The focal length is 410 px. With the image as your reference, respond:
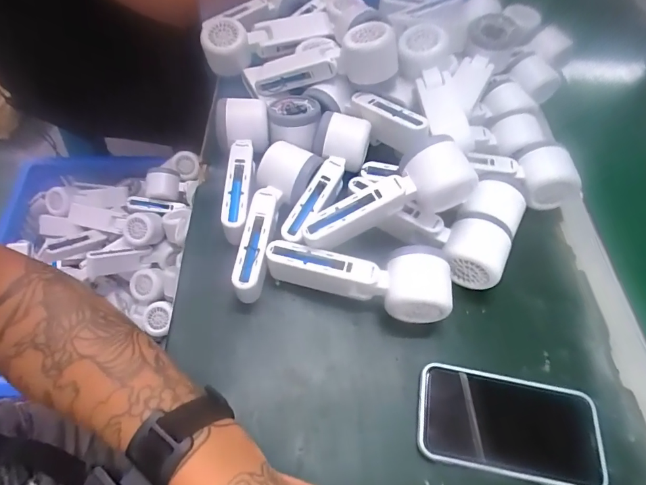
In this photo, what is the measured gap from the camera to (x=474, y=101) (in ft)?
1.49

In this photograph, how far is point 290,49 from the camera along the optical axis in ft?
1.62

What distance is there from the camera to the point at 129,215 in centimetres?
68.9

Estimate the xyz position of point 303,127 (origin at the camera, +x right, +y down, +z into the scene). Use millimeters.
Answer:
(-20, -119, 417)

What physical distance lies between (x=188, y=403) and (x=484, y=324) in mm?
272

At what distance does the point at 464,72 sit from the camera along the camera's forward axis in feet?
1.56

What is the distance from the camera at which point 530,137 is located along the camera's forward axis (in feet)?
1.52

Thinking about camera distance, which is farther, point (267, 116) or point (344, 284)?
point (267, 116)

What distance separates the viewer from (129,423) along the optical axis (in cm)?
25.8

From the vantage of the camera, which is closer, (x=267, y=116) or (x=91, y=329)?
(x=91, y=329)

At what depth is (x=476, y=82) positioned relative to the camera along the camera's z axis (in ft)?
1.53

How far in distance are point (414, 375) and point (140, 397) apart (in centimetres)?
21.6

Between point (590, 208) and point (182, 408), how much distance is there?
119.1cm

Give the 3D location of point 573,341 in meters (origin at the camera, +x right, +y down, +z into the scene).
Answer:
(0.234, 0.092, 0.383)

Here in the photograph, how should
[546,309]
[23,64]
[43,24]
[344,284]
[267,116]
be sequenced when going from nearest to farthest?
[344,284] < [546,309] < [267,116] < [43,24] < [23,64]

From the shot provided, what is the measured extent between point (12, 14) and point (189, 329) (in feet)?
2.05

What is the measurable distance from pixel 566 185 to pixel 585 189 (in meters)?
0.80

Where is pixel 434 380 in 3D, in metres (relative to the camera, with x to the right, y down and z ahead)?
(0.094, 0.116, 0.349)

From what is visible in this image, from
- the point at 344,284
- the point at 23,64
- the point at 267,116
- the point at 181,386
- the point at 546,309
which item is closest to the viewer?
the point at 181,386

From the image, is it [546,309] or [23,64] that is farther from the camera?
[23,64]

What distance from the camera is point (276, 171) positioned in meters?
0.43

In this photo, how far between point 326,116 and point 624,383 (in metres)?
0.37

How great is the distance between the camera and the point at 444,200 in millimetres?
375
